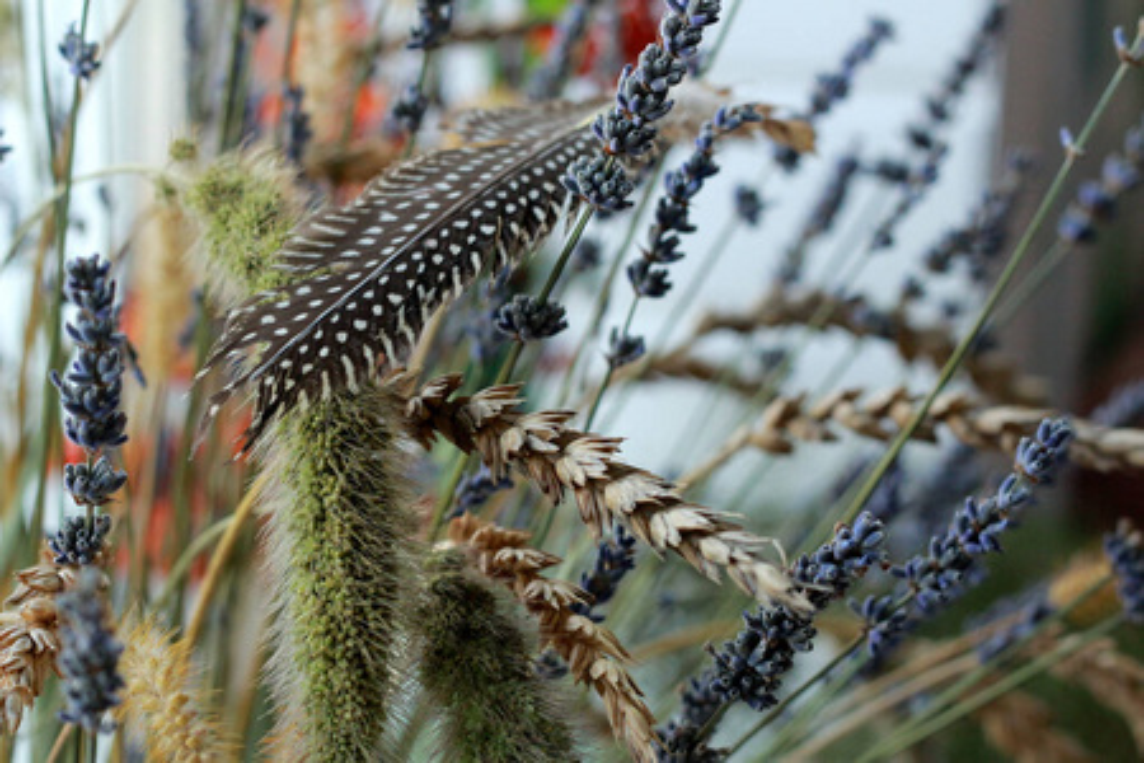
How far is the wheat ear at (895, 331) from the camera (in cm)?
56.2
